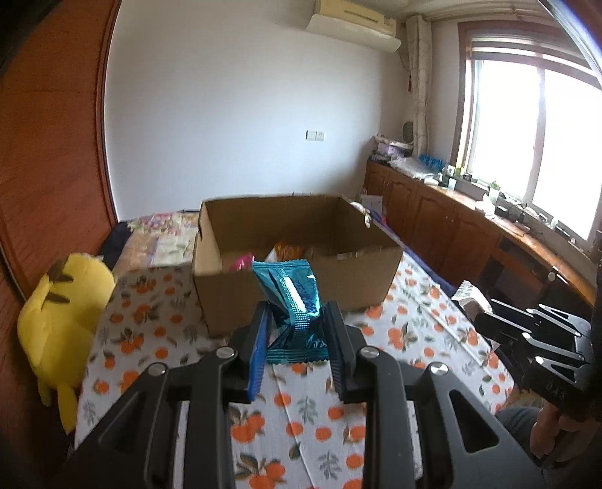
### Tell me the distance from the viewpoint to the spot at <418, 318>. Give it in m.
0.367 metres

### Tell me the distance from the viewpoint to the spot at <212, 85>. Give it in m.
1.426 metres

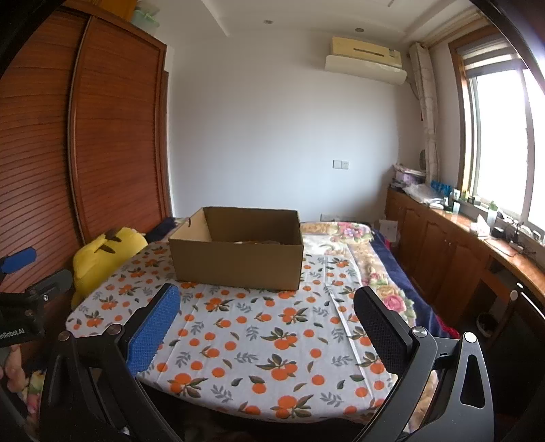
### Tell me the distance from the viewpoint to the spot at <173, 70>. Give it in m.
1.796 metres

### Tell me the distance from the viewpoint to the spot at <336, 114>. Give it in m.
1.851 metres

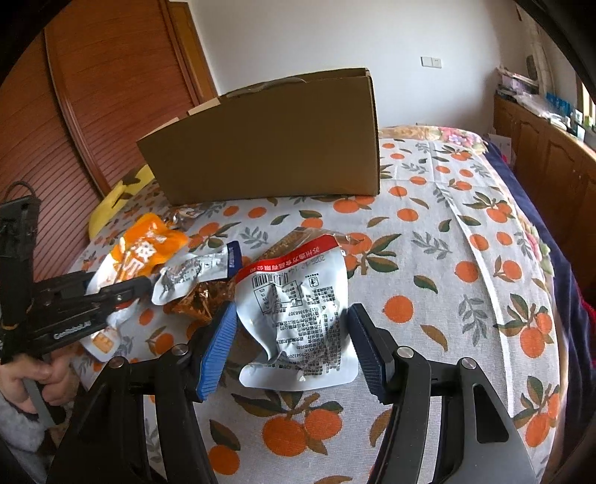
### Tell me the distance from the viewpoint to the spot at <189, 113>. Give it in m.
0.323 metres

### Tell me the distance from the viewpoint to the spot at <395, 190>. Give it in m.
0.223 metres

